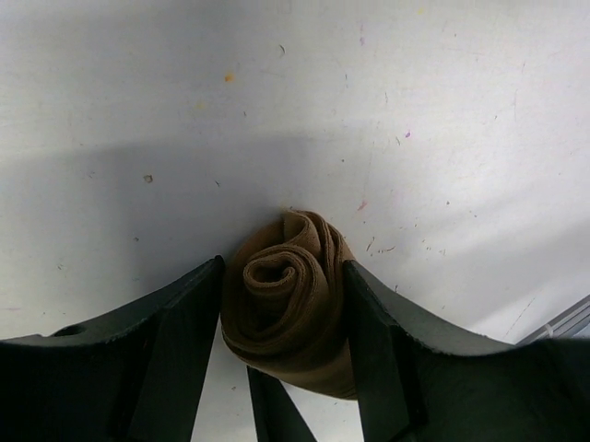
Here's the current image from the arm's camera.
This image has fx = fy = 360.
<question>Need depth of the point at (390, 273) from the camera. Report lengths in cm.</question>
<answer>22.3 centimeters</answer>
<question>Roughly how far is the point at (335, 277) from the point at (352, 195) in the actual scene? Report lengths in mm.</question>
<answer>51 millimeters</answer>
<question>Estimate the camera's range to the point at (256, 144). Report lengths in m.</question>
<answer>0.137 meters</answer>
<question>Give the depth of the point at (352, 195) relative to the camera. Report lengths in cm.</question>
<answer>17.6 centimeters</answer>
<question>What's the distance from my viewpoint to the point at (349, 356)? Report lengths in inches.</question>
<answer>5.5 inches</answer>
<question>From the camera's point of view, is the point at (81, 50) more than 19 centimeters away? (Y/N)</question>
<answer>N</answer>
